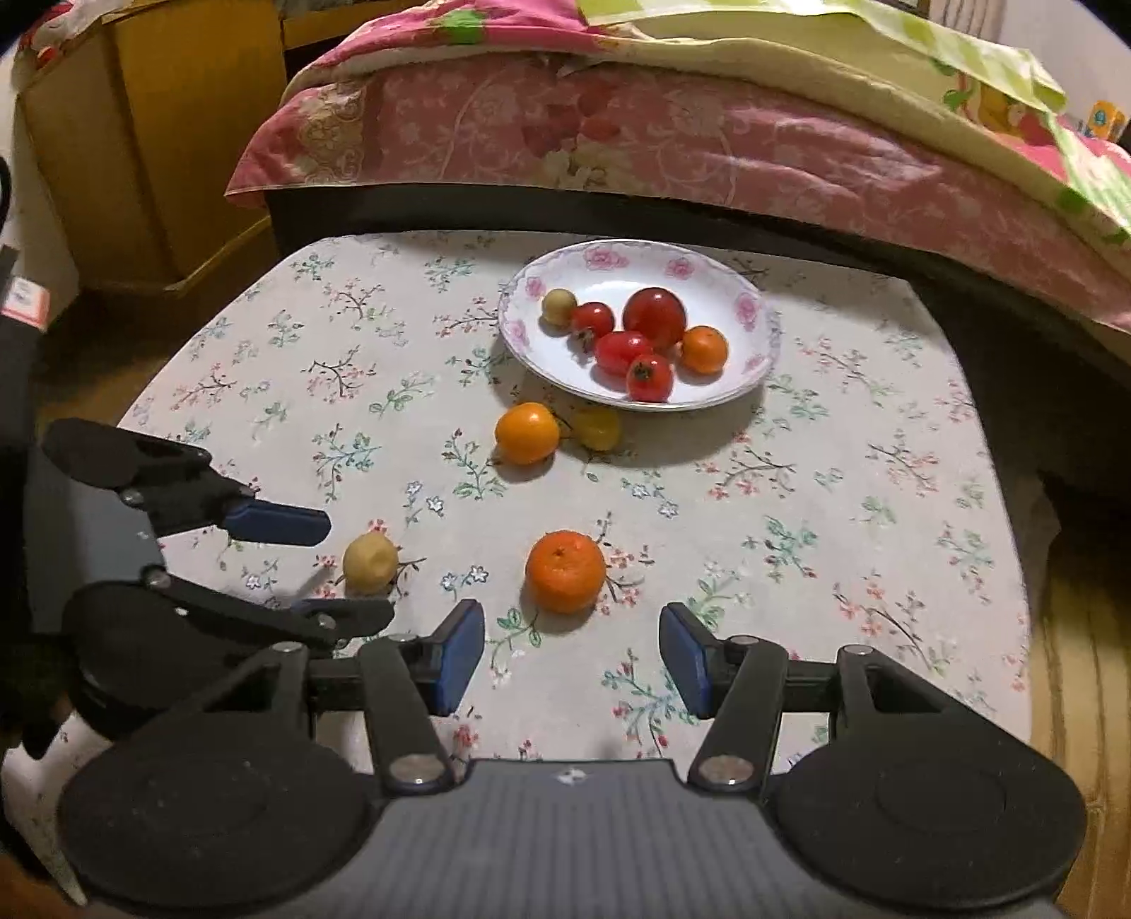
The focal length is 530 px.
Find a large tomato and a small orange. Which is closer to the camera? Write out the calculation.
Large tomato: pixel (654, 311), depth ≈ 31.3 cm
Small orange: pixel (563, 563), depth ≈ 22.6 cm
Comparison: 22.6 < 31.3
Closer to the camera: small orange
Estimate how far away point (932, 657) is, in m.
0.222
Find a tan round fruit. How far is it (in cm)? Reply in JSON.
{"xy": [371, 560], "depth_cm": 23.1}
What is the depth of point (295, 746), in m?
0.055
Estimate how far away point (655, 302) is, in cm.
31.2
